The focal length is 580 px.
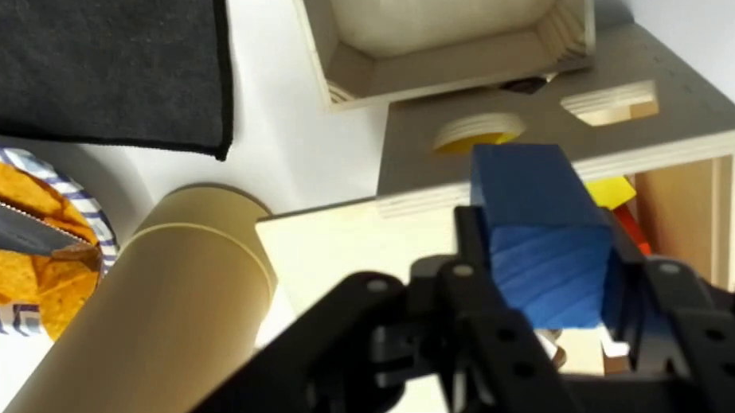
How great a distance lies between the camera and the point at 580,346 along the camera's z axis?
10.18 inches

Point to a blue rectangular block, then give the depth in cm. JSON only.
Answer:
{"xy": [529, 181], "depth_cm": 16.2}

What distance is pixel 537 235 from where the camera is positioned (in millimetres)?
141

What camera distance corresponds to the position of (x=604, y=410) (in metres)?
0.087

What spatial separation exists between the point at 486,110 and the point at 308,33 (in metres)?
0.090

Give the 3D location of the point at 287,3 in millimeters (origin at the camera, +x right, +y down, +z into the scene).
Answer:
(-44, -112, 321)

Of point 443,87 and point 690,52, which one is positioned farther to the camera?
point 690,52

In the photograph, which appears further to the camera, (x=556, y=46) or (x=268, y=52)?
(x=268, y=52)

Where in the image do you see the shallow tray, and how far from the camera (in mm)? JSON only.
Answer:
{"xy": [458, 68], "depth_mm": 289}

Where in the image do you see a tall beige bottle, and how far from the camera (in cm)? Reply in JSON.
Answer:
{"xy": [138, 320], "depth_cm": 29.0}

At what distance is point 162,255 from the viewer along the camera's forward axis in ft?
1.082

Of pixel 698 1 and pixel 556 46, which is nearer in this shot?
pixel 556 46

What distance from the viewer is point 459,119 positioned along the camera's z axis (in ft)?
0.842

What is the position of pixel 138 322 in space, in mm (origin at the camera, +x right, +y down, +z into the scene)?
(-107, 54, 289)

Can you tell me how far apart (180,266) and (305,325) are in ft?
0.764

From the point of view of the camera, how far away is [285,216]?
0.240m

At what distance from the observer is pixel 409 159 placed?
23.9 centimetres

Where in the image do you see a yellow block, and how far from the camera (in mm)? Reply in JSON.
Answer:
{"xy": [611, 192], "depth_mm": 315}

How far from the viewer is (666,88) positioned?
0.754ft

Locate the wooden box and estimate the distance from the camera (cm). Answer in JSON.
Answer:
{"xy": [692, 112], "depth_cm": 20.9}

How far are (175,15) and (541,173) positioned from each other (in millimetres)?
246

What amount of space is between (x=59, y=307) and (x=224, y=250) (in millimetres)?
148
